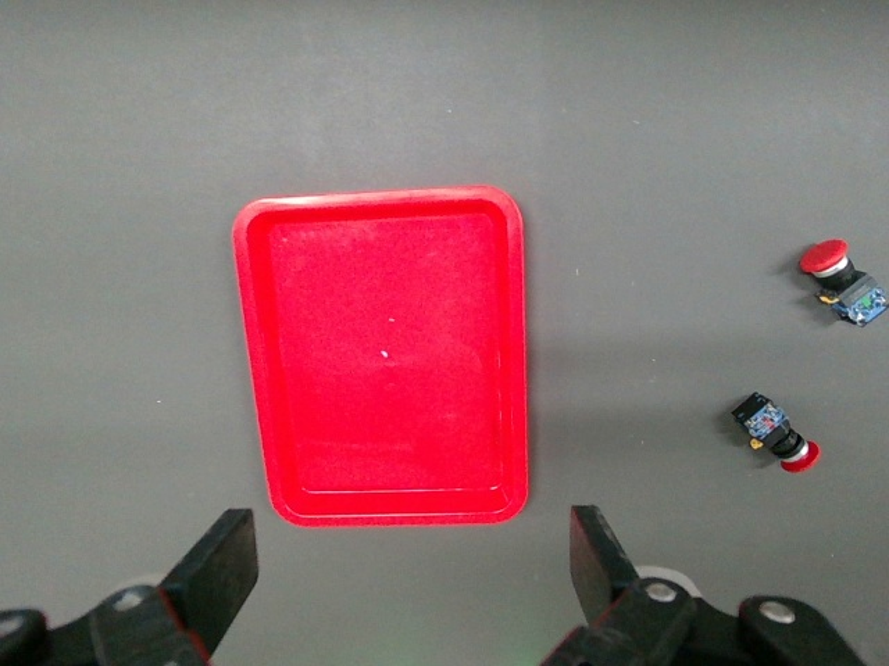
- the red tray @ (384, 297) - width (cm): 27.0
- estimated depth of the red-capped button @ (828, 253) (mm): 473
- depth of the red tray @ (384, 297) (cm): 52.7
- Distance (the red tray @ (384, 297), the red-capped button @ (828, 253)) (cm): 40.5
